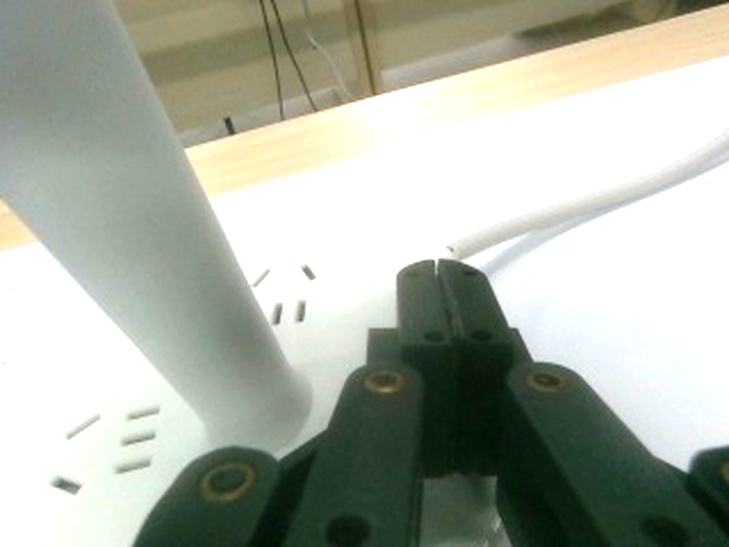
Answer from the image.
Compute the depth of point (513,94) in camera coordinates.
0.290m.

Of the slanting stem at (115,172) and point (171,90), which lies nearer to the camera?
The slanting stem at (115,172).

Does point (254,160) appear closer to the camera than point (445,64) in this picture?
Yes.

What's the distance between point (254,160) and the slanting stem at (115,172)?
0.229m.

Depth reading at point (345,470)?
0.056m.

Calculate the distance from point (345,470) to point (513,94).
0.282m.

